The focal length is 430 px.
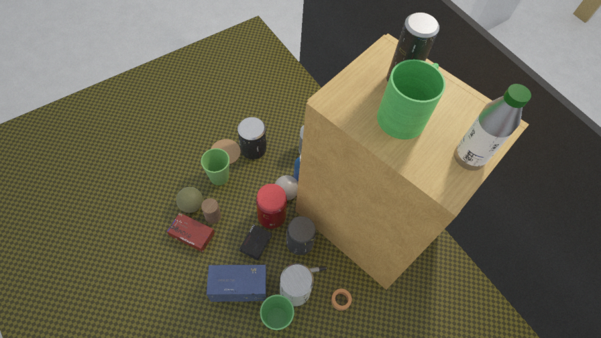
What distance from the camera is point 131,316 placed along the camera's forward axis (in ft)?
3.25

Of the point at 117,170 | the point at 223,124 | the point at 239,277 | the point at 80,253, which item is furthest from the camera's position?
the point at 223,124

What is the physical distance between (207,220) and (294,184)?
24.4cm

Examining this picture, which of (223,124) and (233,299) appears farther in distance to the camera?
(223,124)

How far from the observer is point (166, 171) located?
117.8 cm

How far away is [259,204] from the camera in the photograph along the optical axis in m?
1.02

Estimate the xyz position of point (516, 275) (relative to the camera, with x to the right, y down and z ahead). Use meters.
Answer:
(0.660, 0.326, 1.308)

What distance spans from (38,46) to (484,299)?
2.54m

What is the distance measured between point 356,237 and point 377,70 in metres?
0.38

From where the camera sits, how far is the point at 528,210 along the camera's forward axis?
1.13m

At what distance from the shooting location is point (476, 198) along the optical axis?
1.29 m

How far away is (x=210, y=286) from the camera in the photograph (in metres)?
0.96

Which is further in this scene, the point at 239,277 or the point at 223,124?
the point at 223,124

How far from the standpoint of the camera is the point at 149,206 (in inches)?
44.29

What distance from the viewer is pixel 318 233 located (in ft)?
3.65

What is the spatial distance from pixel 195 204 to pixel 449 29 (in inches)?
30.37

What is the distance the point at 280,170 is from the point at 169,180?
305mm

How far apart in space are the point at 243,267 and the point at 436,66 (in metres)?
0.60

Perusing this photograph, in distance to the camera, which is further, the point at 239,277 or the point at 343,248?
the point at 343,248

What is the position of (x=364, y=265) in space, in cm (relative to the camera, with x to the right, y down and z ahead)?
(15.7, 23.5, 104.5)

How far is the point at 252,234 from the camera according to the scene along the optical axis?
107.9 centimetres

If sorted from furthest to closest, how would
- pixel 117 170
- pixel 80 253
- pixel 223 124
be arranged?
pixel 223 124, pixel 117 170, pixel 80 253

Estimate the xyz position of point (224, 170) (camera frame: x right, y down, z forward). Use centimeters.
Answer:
(-19.4, 0.3, 108.8)
